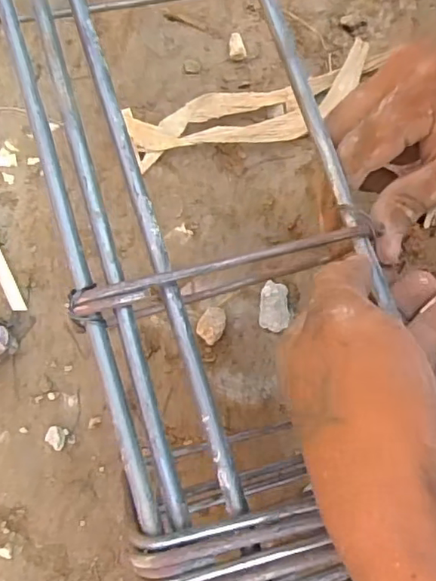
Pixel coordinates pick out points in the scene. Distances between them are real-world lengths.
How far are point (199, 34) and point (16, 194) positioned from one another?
0.177m

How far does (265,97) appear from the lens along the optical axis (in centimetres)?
38.7

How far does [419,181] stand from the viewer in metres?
0.262

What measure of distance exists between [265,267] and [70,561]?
0.708 ft

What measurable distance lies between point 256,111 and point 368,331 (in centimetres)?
25.4

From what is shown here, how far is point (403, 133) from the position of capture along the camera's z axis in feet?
0.813

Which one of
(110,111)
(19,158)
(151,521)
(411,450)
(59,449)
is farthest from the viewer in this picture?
(19,158)

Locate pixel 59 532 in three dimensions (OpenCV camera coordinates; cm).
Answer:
(-9.5, 14.4, 33.9)

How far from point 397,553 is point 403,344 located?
0.059 meters

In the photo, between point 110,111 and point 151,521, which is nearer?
point 151,521

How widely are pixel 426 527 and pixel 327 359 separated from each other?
0.054 meters

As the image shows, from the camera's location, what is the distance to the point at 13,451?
349 mm

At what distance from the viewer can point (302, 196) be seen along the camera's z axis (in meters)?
0.387

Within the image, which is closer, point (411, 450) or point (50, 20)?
point (411, 450)

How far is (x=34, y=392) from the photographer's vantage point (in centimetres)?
35.7

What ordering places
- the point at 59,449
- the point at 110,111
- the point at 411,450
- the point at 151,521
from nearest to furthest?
the point at 411,450, the point at 151,521, the point at 110,111, the point at 59,449

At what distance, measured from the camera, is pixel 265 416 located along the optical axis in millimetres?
351

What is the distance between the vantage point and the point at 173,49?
404mm

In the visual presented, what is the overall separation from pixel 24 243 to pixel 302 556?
0.269m

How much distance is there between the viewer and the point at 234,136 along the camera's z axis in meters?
0.381

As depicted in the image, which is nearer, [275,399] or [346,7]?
[275,399]

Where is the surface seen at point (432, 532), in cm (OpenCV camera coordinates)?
(5.6, 6.3, 15.3)

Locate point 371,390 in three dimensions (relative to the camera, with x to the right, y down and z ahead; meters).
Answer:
(0.045, 0.030, 0.170)
